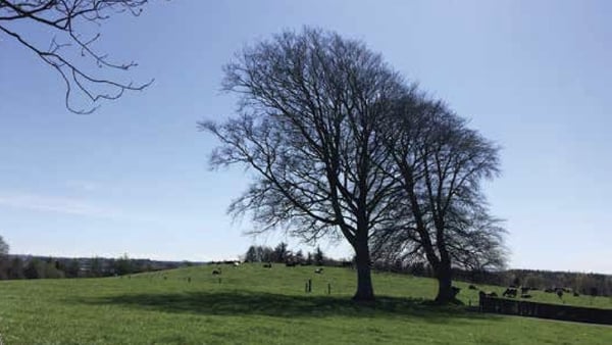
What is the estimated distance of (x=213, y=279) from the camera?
64.1 meters

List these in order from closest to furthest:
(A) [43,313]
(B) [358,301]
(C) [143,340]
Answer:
(C) [143,340], (A) [43,313], (B) [358,301]

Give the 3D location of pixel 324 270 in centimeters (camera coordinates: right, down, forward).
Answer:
(216, 1129, 7731)

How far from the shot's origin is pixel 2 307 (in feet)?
65.4

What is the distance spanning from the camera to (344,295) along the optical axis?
160 ft

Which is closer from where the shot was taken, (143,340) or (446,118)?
(143,340)

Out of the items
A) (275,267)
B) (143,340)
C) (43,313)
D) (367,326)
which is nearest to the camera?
(143,340)

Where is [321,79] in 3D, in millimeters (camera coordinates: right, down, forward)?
(966, -5703, 41188)

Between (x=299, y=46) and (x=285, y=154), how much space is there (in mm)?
6762

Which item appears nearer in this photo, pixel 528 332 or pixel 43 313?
pixel 43 313

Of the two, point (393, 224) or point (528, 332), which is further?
point (393, 224)

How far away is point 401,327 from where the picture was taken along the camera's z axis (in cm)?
2517

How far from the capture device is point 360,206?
139ft

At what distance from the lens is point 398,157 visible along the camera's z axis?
145 ft

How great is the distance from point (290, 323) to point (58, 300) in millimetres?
9507

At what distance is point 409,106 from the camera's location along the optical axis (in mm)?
41812

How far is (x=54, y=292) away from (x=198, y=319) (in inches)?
535

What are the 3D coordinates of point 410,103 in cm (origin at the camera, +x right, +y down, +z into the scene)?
(650, -428, 4194)

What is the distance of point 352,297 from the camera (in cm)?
4447

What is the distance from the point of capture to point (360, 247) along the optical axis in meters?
42.2

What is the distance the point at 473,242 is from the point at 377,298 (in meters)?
7.47

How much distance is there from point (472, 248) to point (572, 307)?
23.6ft

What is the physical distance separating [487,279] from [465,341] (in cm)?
2496
